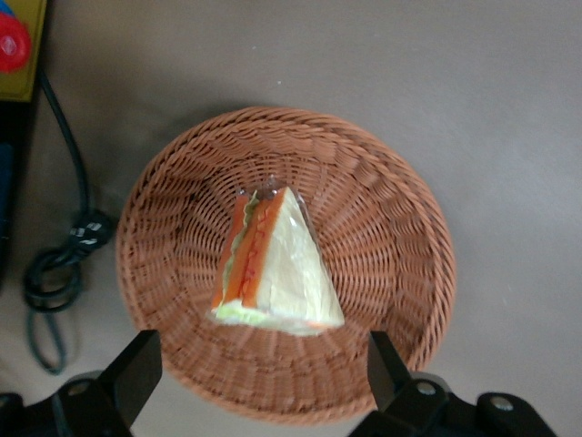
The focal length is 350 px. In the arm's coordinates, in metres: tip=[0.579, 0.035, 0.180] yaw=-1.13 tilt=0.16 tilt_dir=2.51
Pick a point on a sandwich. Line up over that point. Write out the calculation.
Sandwich: at (274, 282)
Spot straight below the gripper: (296, 259)
Gap right in the picture ~ -0.011 m
Gap up in the picture ~ -0.004 m
Picture right, in the arm's axes = (cos(yaw), sin(yaw)) = (cos(-1.13), sin(-1.13)) = (0.427, -0.904)
Picture up, in the arm's axes = (-sin(yaw), cos(yaw)) = (0.904, 0.427)
Move = gap right * picture right + gap up * picture up = -0.011 * (0.427, -0.904) + (-0.004) * (0.904, 0.427) = (-0.008, 0.008) m
Target = tip + move = (0.579, 0.035) + (-0.008, 0.008) = (0.571, 0.043) m
Distance to move = sqrt((-0.008)**2 + 0.008**2) = 0.011 m
Lined up before the move (within 0.02 m)? 0.011 < 0.02, so yes
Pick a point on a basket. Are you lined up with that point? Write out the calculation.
Basket: at (376, 218)
Spot straight below the gripper: (296, 259)
Gap right in the picture ~ 0.065 m
Gap up in the picture ~ 0.018 m
Picture right, in the arm's axes = (cos(yaw), sin(yaw)) = (cos(-1.13), sin(-1.13)) = (0.427, -0.904)
Picture up, in the arm's axes = (-sin(yaw), cos(yaw)) = (0.904, 0.427)
Move = gap right * picture right + gap up * picture up = 0.065 * (0.427, -0.904) + 0.018 * (0.904, 0.427) = (0.044, -0.051) m
Target = tip + move = (0.579, 0.035) + (0.044, -0.051) = (0.623, -0.016) m
Distance to move = sqrt(0.044**2 + (-0.051)**2) = 0.067 m
Lined up (within 0.02 m)? 0.067 >= 0.02, so no
